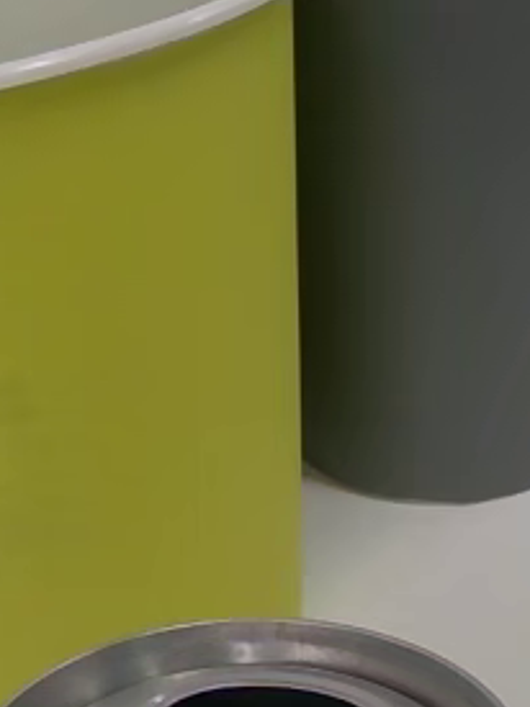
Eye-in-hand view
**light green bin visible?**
yes

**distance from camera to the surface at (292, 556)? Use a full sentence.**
Looking through the camera, the surface at (292, 556) is about 36.6 cm away.

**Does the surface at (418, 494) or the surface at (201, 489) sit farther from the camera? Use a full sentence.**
Comparing the surface at (201, 489) and the surface at (418, 494), the more distant object is the surface at (418, 494).

